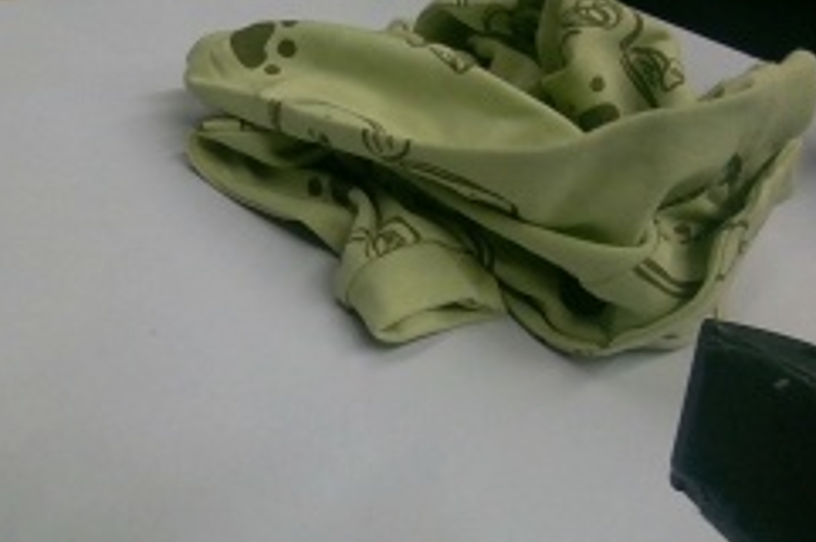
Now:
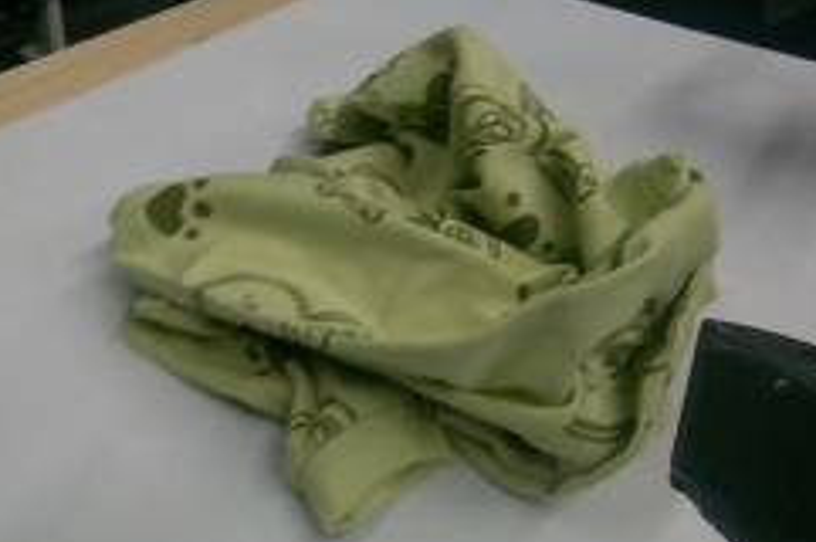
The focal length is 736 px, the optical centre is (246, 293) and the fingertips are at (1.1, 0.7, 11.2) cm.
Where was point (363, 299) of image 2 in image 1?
[437, 141]
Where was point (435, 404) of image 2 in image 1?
[494, 251]
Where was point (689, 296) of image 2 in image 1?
[774, 168]
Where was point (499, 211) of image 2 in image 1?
[582, 94]
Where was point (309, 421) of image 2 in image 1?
[371, 236]
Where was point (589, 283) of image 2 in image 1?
[686, 107]
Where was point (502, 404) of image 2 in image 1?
[570, 241]
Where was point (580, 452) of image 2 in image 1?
[643, 299]
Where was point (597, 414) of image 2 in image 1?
[667, 264]
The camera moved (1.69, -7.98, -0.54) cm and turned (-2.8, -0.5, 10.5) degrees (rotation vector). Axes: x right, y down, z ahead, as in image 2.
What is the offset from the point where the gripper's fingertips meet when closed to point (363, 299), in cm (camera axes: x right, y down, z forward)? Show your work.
Same point in image 1: (437, 141)
Lens distortion: small
Corrected for the turn = (437, 141) rotated by (2.8, 0.5, -10.5) degrees = (412, 69)
Shift in y = 69 - 299 = -230 px
Pixels from centre = 69 - 293 = -224 px
Depth = (focal length * move down - pixels from centre * move ahead) / shift = (736 * (-7.98) - (-224) * (-0.54)) / (-230) = (-5873.28 - 120.96) / (-230) = -5994.24 / (-230) = 26.1 cm
Right of the camera = (x - centre x) * depth / focal length = (363 - 246) * 26.1 / 736 = 4.1 cm
Down from the camera = (y - centre y) * depth / focal length = (299 - 293) * 26.1 / 736 = 0.2 cm
Offset = (right, down, depth) - fingertips = (4.1, 0.2, 26.1) - (1.1, 0.7, 11.2) = (3.0, -0.5, 14.9) cm
Is that point where the fingertips would close? no
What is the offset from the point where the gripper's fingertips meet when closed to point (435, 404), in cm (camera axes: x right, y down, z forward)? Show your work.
Same point in image 1: (494, 251)
Lens distortion: small
Corrected for the turn = (494, 251) rotated by (2.8, 0.5, -10.5) degrees = (487, 169)
Shift in y = 169 - 404 = -235 px
Pixels from centre = 169 - 293 = -124 px
Depth = (focal length * move down - pixels from centre * move ahead) / shift = (736 * (-7.98) - (-124) * (-0.54)) / (-235) = (-5873.28 - 66.96) / (-235) = -5940.24 / (-235) = 25.3 cm
Right of the camera = (x - centre x) * depth / focal length = (435 - 246) * 25.3 / 736 = 6.5 cm
Down from the camera = (y - centre y) * depth / focal length = (404 - 293) * 25.3 / 736 = 3.8 cm
Offset = (right, down, depth) - fingertips = (6.5, 3.8, 25.3) - (1.1, 0.7, 11.2) = (5.4, 3.1, 14.1) cm
Is that point where the fingertips would close? no
